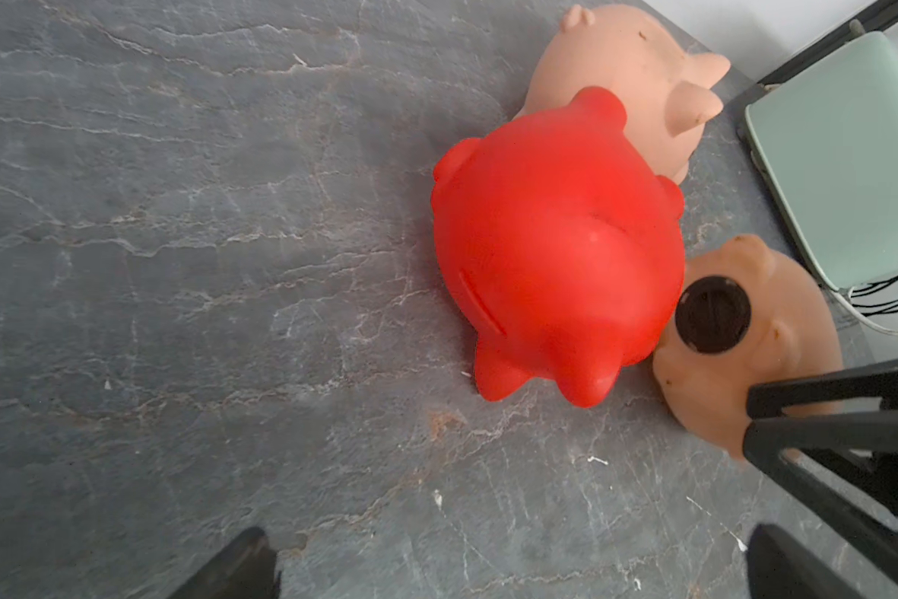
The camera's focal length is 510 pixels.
object width the red piggy bank at 556,232 (cm) = 10
depth of the pale pink piggy bank at 612,49 (cm) = 29
direct distance the pale pink piggy bank at 612,49–the red piggy bank at 556,232 (cm) = 14
